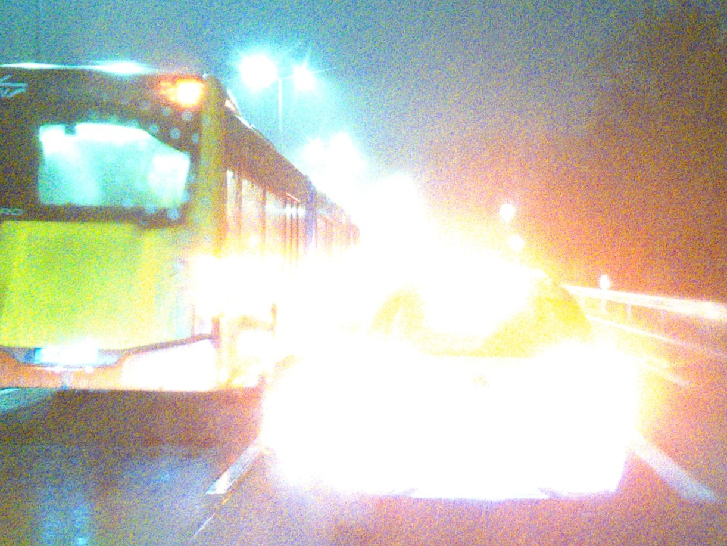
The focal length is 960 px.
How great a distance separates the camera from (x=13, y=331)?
8.29 meters

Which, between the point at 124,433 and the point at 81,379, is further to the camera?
the point at 124,433

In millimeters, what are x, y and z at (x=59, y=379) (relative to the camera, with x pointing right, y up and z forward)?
(-2516, -844, 8269)

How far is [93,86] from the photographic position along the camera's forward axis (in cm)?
830

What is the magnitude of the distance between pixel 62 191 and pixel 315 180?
8.24 meters

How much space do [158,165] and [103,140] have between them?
1.58 ft

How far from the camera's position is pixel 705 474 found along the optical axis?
7.14 metres

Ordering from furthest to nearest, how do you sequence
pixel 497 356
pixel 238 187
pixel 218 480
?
1. pixel 238 187
2. pixel 218 480
3. pixel 497 356

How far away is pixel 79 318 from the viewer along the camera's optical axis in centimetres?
825

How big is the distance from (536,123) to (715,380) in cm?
911

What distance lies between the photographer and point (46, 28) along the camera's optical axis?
57.0 ft

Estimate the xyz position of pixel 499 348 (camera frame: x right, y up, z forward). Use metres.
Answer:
(0.73, -0.39, 5.15)

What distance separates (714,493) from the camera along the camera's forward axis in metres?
6.44

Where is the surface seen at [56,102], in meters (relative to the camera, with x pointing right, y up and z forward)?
(-2.55, 1.35, 8.30)

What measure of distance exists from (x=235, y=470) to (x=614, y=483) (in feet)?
10.6

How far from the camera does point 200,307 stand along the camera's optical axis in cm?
825

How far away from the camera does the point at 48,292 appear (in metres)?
8.27

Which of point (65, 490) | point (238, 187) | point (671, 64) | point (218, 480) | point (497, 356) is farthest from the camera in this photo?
point (671, 64)

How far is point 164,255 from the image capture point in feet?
27.0

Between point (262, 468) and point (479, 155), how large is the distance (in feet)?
10.8

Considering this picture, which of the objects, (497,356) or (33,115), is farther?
(33,115)

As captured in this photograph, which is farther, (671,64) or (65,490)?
(671,64)

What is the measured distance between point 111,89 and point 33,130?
2.39 feet
